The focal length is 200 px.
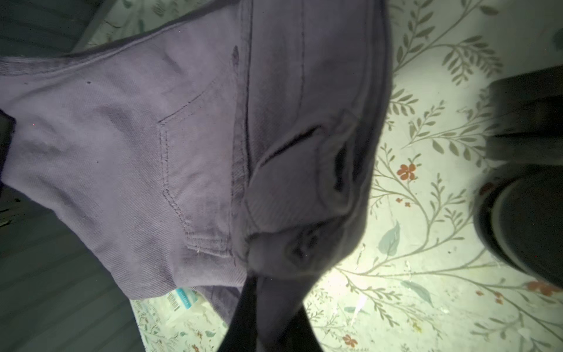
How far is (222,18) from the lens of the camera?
0.521ft

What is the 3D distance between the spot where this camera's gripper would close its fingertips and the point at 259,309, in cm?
2.9

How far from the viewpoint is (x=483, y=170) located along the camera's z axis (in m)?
0.14

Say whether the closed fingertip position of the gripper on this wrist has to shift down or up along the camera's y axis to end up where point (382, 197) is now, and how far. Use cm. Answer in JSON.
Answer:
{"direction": "up", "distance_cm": 3.0}

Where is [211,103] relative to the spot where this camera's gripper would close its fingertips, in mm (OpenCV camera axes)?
(-53, -107, 84)

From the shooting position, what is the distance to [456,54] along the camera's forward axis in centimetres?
13.2

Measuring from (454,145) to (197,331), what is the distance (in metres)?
0.46

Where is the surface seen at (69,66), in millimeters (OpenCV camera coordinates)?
(-183, -90, 178)

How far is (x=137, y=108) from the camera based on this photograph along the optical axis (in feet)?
0.64

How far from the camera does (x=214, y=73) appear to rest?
0.566ft

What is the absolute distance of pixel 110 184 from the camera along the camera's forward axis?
0.21m

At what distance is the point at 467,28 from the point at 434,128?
59mm

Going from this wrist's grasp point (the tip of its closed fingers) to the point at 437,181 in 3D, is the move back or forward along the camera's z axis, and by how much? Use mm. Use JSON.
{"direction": "forward", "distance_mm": 55}

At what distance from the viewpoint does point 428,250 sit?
0.531 ft

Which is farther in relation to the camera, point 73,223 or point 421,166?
point 73,223

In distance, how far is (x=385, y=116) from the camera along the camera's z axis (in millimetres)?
146

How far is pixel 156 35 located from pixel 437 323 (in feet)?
1.10

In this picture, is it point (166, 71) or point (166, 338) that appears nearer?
point (166, 71)

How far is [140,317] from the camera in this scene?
1.620 ft

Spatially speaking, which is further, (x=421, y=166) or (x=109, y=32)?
(x=109, y=32)

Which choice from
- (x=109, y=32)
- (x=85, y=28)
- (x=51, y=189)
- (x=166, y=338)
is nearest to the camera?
(x=51, y=189)

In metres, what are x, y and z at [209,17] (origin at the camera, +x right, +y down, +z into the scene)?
(-0.050, -0.118, 0.161)

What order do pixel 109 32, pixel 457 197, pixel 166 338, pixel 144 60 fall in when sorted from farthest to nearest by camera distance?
pixel 166 338 > pixel 109 32 > pixel 144 60 > pixel 457 197

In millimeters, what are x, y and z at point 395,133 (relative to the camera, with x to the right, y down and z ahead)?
(99, -29, 157)

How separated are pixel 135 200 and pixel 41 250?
1.459ft

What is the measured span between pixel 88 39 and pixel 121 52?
11.58 inches

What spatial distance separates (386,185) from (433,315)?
0.11 meters
